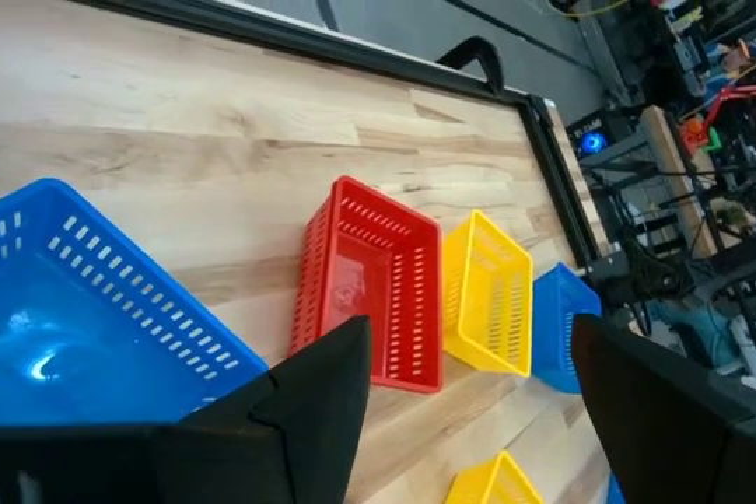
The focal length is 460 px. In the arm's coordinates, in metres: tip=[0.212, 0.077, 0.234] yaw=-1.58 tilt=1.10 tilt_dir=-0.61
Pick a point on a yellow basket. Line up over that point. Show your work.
Yellow basket: at (486, 263)
Where the gripper would land: (130, 424)
Offset right in the image ≈ 0.325 m
Offset up in the image ≈ 0.210 m
Image right, in the arm's axes = (cos(yaw), sin(yaw)) = (cos(-1.58), sin(-1.58)) = (-0.009, -1.000)
Image up, in the arm's axes = (-sin(yaw), cos(yaw)) = (1.000, -0.009)
Move = offset right · image right + offset up · image up = 0.325 · (-0.009, -1.000) + 0.210 · (1.000, -0.009) = (0.207, -0.327) m
Goal = tip + move = (0.212, 0.077) + (0.207, -0.327) = (0.419, -0.250) m
Distance to move = √(0.207² + (-0.327)²) = 0.387 m
Lined up before the move (within 0.02 m)? 0.387 ≥ 0.02, so no
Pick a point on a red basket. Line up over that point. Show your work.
Red basket: at (371, 261)
Where the gripper would land: (130, 424)
Offset right in the image ≈ 0.160 m
Offset up in the image ≈ 0.158 m
Image right, in the arm's axes = (cos(yaw), sin(yaw)) = (cos(-1.58), sin(-1.58)) = (-0.009, -1.000)
Image up, in the arm's axes = (-sin(yaw), cos(yaw)) = (1.000, -0.009)
Move = offset right · image right + offset up · image up = 0.160 · (-0.009, -1.000) + 0.158 · (1.000, -0.009) = (0.157, -0.161) m
Goal = tip + move = (0.212, 0.077) + (0.157, -0.161) = (0.369, -0.084) m
Distance to move = √(0.157² + (-0.161)²) = 0.225 m
Lined up before the move (within 0.02 m)? 0.225 ≥ 0.02, so no
